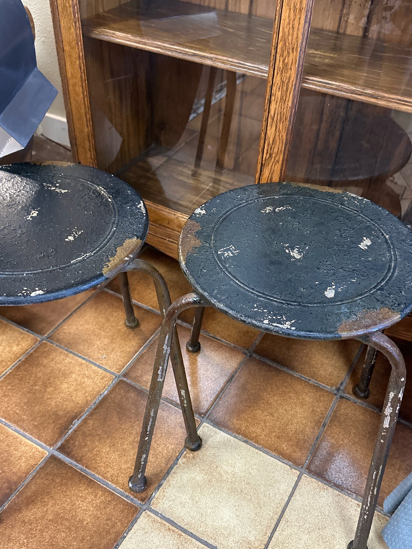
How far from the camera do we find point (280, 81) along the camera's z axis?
3.91 feet

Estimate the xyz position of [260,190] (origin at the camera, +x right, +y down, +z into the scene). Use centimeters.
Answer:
(11, -17, 111)

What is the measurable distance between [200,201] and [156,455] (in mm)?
702

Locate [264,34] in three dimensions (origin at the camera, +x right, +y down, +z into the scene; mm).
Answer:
(125, -520, 1204)

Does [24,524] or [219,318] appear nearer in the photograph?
[24,524]

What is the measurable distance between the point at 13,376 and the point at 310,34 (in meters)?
1.11

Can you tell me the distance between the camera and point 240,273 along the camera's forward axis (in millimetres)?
887

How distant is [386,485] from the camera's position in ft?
4.08

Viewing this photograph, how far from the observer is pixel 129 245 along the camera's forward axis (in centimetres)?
95

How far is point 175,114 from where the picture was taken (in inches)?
60.1

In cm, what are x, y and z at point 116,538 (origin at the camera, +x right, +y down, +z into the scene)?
(-19, 56, 111)

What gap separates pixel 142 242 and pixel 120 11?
74 centimetres

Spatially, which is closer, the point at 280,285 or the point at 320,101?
the point at 280,285

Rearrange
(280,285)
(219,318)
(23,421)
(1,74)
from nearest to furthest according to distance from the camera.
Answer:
(280,285)
(1,74)
(23,421)
(219,318)

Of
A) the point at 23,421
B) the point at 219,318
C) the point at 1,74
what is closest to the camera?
the point at 1,74

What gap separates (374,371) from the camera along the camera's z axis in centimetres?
152

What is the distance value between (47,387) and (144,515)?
454 millimetres

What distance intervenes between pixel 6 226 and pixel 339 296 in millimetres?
602

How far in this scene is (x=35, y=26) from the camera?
80.7 inches

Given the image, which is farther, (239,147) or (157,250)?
(157,250)

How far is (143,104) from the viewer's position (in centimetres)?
154

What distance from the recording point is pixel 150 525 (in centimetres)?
113

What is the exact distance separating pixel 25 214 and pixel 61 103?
1352 mm
